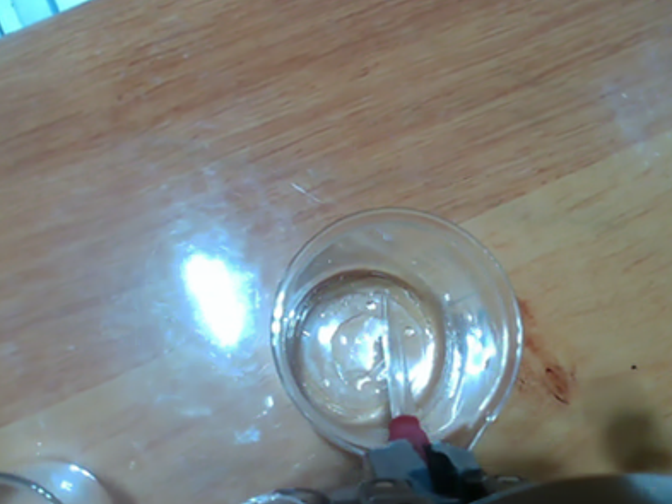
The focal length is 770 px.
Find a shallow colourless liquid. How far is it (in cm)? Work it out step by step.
Pixel: (366, 339)
Opposite edges: (293, 373), (441, 318)
Apparent size = √((441 − 293)² + (373 − 318)²) = 158 px
Actual size ≈ 7.0 cm
Distance = focal length × actual size / apparent size = 770 × 7.0 / 158 = 34.1 cm
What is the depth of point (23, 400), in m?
0.340
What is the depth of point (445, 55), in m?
0.362
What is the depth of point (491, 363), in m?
0.336
